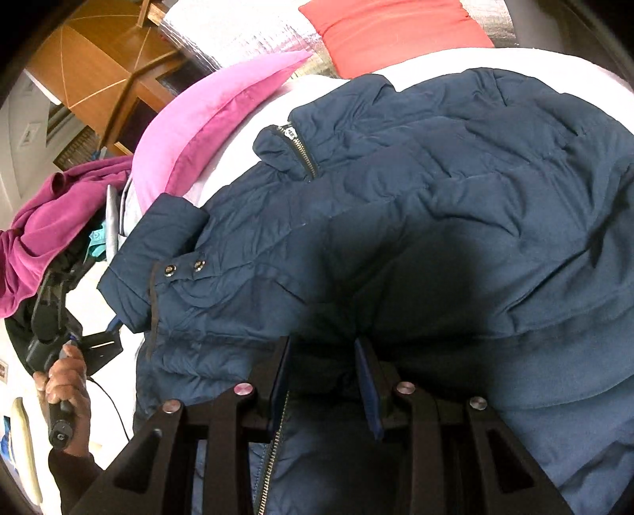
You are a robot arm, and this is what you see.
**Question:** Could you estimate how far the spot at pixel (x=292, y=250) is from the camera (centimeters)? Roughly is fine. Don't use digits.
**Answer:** Sixteen centimetres.

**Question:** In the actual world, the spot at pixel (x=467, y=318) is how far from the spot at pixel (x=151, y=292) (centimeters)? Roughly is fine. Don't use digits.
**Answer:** Twenty-seven centimetres.

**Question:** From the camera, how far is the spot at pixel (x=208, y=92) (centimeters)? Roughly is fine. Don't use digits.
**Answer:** Twenty-eight centimetres.

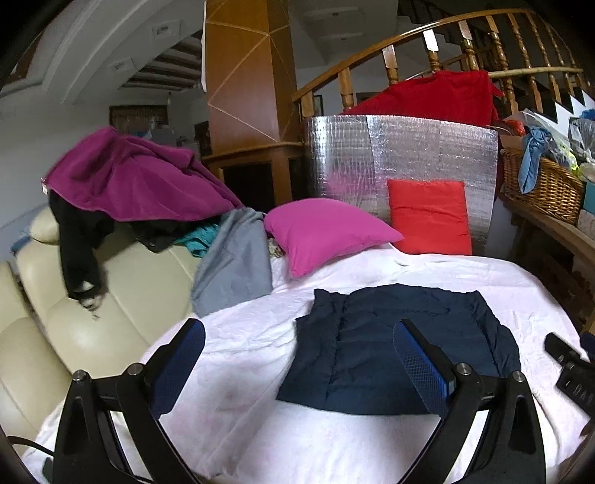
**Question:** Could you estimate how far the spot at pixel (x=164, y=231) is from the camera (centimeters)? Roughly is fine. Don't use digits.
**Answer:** Sixty-one centimetres.

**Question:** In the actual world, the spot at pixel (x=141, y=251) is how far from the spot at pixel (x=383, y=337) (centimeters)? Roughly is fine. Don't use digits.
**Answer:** Sixty-seven centimetres.

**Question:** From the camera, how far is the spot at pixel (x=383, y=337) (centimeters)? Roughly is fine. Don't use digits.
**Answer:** Thirty-nine centimetres.

